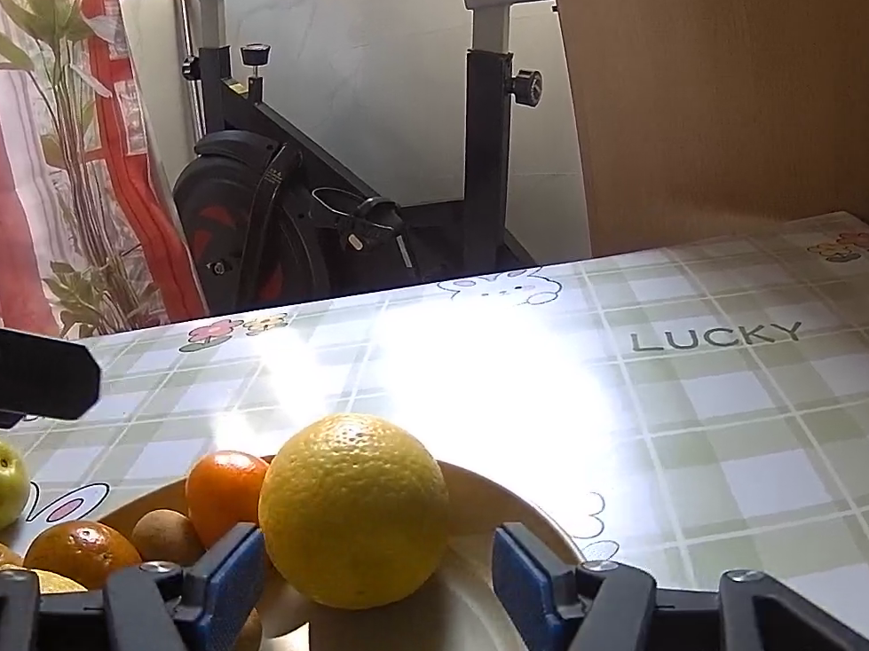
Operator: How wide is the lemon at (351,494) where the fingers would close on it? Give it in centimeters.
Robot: About 5.1 cm.
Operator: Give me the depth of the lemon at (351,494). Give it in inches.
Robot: Maybe 6.6 in.
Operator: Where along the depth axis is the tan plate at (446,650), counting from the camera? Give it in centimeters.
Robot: Roughly 17.2 cm from the viewpoint.
